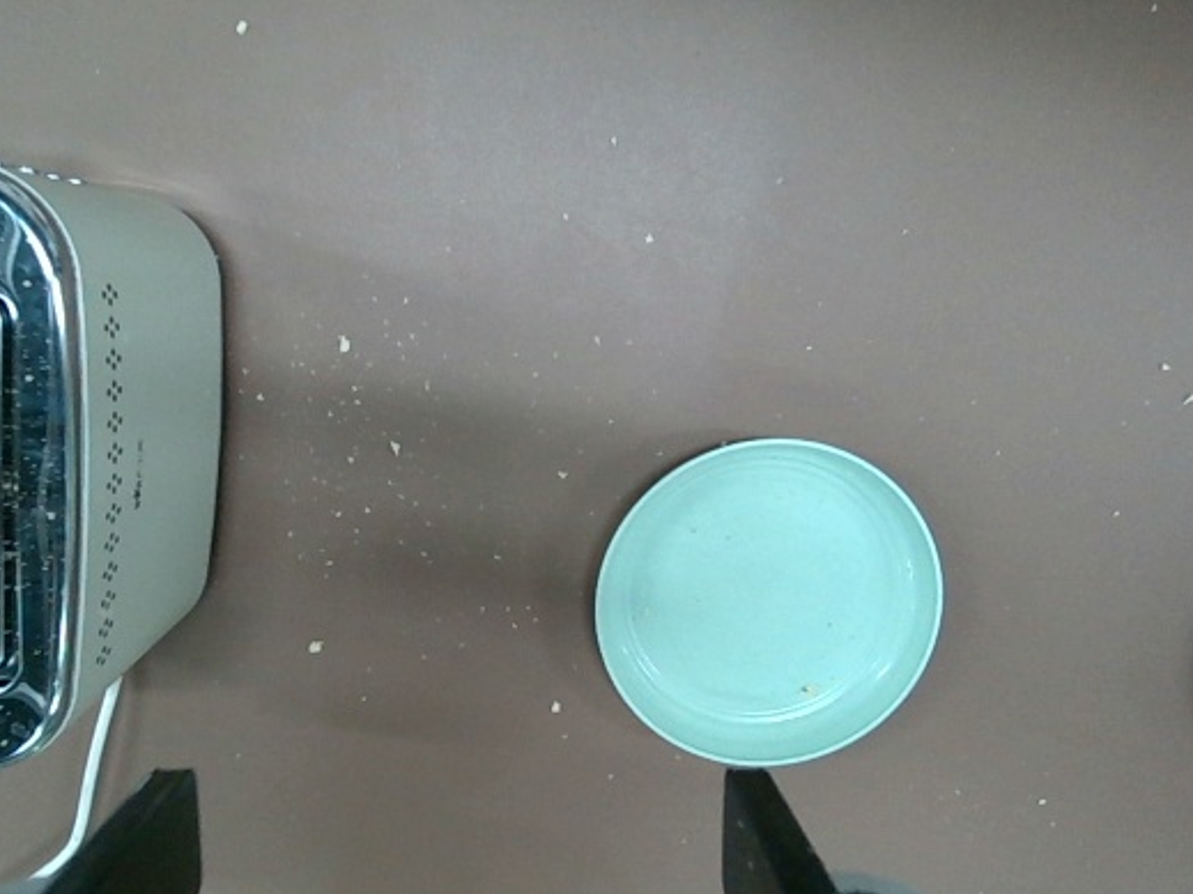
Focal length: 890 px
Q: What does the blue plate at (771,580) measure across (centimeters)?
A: 20.0 cm
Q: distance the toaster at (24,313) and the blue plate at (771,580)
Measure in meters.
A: 0.407 m
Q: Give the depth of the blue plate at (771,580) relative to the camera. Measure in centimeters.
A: 52.6 cm
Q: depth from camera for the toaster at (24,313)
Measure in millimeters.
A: 324 mm
